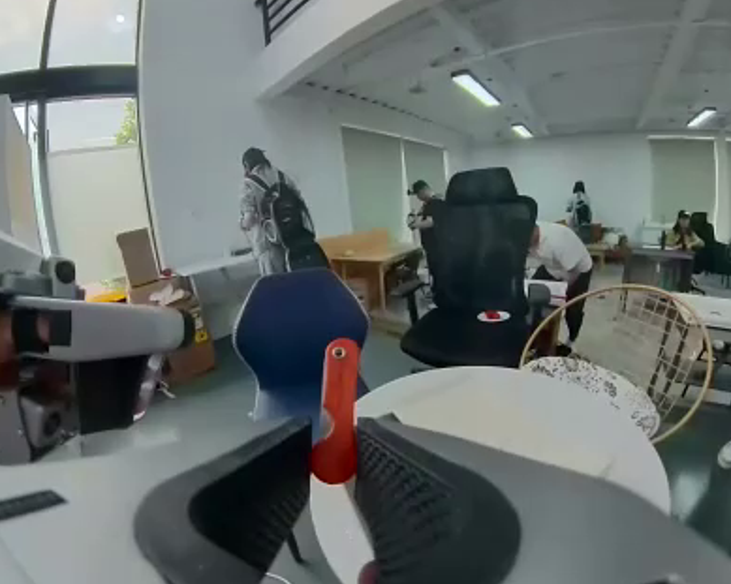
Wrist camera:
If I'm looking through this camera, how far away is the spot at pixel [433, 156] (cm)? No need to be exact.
Its depth is about 511 centimetres.
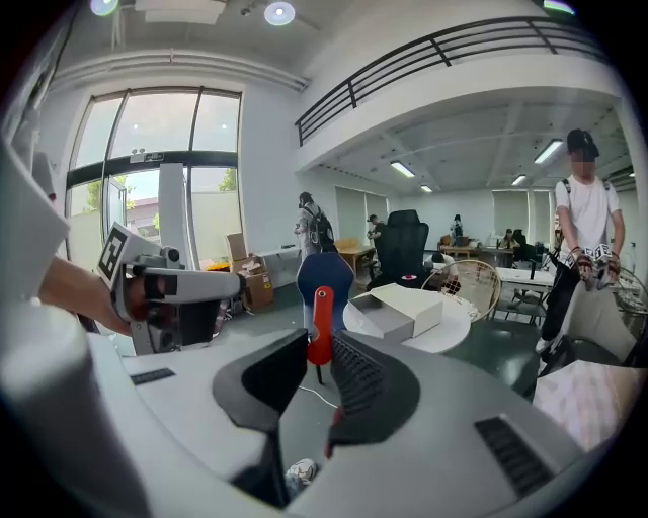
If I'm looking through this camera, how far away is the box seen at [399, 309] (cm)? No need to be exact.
Its depth is about 45 centimetres.
